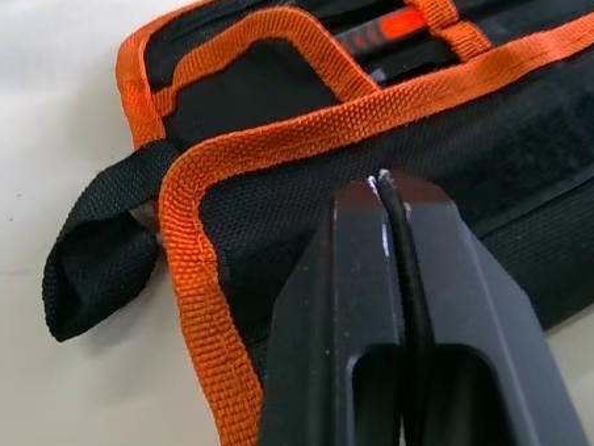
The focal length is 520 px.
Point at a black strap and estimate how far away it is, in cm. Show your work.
Location: (103, 257)
Endpoints: (62, 340), (162, 140)
Size in pixels = √((162 - 62)² + (340 - 140)²) = 224 px
True size ≈ 5.5 cm
Distance = focal length · true size / size in pixels = 520 · 5.5 / 224 = 12.8 cm
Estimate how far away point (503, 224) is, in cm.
11.2
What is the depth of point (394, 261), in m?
0.067
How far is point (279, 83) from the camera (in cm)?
15.2
